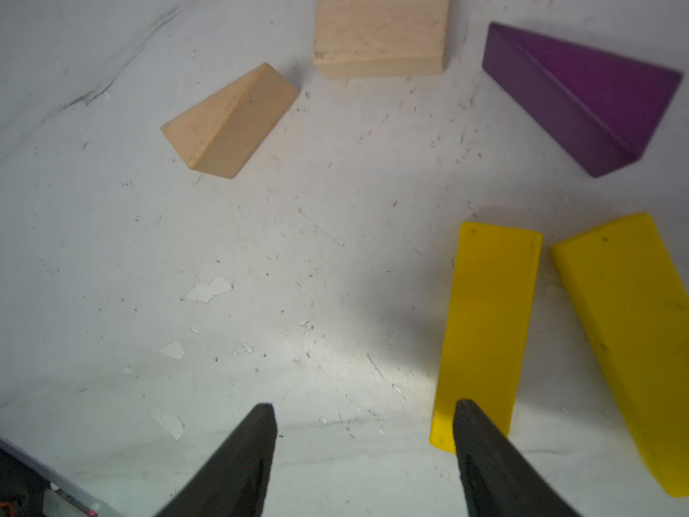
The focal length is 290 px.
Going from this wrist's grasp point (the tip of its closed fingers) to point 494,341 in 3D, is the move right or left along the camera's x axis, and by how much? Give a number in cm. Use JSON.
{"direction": "right", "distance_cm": 5.5}

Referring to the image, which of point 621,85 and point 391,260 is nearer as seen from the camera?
point 621,85

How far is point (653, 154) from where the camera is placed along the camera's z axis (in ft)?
0.35

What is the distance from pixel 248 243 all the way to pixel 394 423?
4.75 inches

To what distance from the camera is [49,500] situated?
0.833ft

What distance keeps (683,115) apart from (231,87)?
0.19 metres

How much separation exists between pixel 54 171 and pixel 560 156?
0.33 meters

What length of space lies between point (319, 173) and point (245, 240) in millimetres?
58

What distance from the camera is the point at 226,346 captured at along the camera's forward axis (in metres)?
0.18

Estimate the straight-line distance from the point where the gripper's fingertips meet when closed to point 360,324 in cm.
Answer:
5.8

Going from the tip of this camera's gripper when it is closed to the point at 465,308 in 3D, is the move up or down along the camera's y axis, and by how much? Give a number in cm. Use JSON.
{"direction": "up", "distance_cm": 3.0}

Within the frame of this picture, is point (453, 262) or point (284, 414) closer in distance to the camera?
point (453, 262)

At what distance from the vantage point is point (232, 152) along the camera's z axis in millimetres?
156

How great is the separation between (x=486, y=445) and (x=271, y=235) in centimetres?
13.4

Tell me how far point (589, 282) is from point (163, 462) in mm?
265

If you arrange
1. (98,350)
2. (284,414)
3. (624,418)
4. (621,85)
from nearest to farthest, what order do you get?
(621,85), (624,418), (284,414), (98,350)

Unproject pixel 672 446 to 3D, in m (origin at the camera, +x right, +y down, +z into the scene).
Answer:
(0.119, 0.063, 0.098)

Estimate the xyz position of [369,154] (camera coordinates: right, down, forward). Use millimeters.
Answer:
(13, -49, 145)

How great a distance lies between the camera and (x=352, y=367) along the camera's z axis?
0.15 meters

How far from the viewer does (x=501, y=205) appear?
0.415ft

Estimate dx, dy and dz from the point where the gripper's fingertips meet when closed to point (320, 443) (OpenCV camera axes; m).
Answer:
(-0.019, 0.045, 0.066)

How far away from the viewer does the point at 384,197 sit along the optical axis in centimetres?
14.3

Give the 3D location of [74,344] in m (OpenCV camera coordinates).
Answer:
(-0.203, 0.060, 0.232)

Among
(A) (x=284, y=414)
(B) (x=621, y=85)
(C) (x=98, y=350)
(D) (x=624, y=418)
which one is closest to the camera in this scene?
(B) (x=621, y=85)

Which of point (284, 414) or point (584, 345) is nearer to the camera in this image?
point (584, 345)

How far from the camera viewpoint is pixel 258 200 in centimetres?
16.8

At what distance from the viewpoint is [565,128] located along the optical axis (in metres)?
0.10
